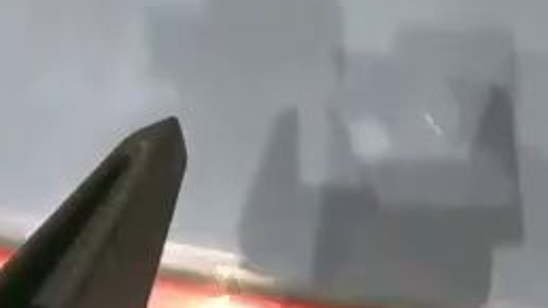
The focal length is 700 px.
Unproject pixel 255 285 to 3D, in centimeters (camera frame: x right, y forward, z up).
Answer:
(-0.5, 24.4, -4.6)

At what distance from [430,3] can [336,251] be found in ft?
0.333

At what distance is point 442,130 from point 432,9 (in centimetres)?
4.8

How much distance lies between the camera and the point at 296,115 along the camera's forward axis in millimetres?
254

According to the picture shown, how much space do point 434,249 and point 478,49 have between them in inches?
3.09

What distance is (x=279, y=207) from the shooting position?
247 mm

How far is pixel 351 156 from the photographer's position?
0.249 meters

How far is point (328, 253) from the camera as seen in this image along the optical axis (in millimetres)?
242

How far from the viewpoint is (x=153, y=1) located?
26.5 cm

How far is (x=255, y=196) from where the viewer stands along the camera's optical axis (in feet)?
0.814

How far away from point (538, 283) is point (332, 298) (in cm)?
7.4

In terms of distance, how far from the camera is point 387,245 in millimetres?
241

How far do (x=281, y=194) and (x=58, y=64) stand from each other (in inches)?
3.60

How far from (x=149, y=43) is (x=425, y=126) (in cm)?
10.5

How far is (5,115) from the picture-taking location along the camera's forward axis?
0.847 ft

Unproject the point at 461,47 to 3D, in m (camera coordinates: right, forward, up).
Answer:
(0.072, 0.256, 0.041)

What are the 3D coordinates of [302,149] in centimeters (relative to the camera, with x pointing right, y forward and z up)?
(1.2, 25.1, 0.2)

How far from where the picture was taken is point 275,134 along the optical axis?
0.828 feet
